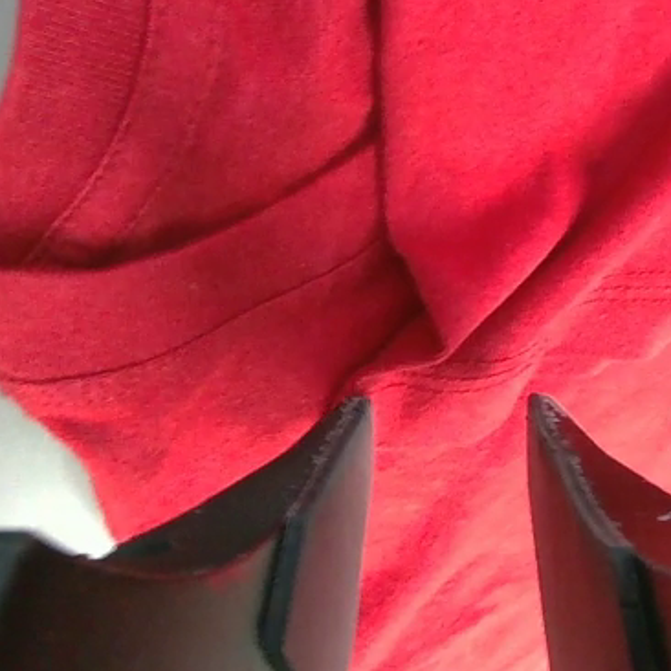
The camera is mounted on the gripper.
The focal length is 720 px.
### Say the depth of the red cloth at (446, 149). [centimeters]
13.7cm

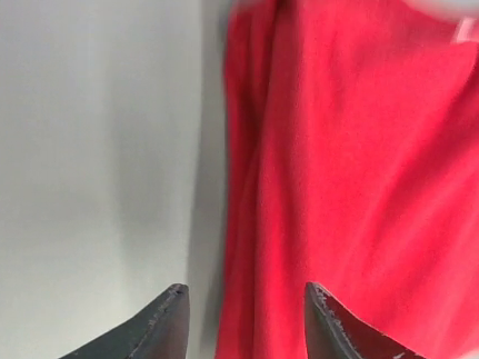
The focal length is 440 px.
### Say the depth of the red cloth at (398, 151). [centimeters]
20.2cm

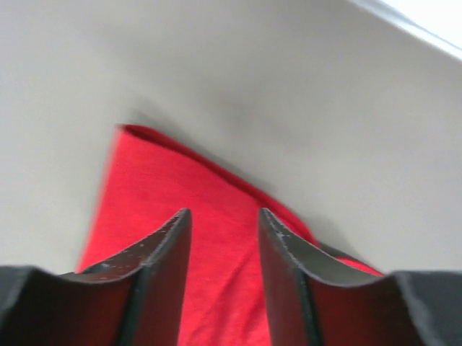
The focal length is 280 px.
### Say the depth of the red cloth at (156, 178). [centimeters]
20.6cm

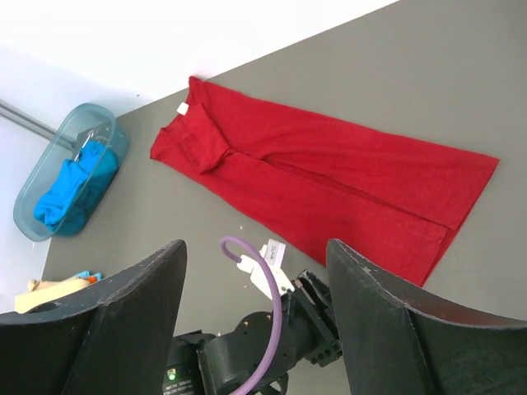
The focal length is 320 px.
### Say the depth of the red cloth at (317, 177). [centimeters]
55.2cm

